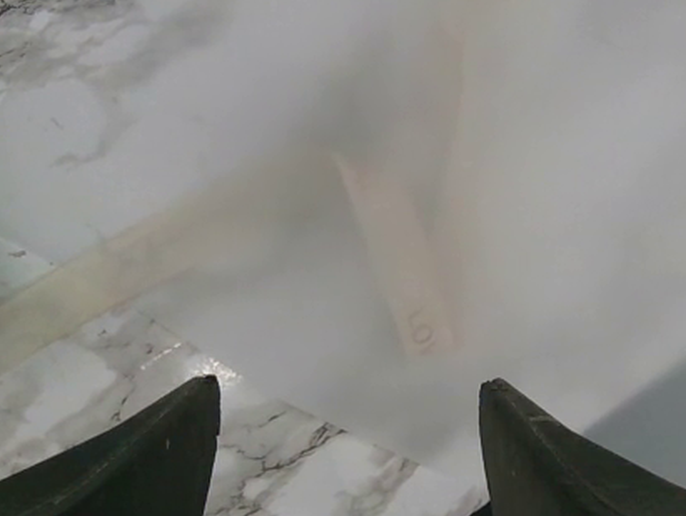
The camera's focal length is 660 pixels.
Q1. How far is the spot at (471,485) from where the picture was taken?
(A) 20 cm
(B) 33 cm
A1. (B) 33 cm

Q2. Identify whichever of the spot at (202,456) and the spot at (526,172) lies farther from the camera.
(A) the spot at (526,172)
(B) the spot at (202,456)
A2. (A) the spot at (526,172)

Q3. Camera distance of the spot at (484,142)?
(A) 21 cm
(B) 30 cm
A3. (B) 30 cm

Q4. Find the distance between the spot at (678,411) and the spot at (484,142).
(A) 84 cm
(B) 40 cm
(C) 19 cm
(D) 178 cm
A4. (C) 19 cm

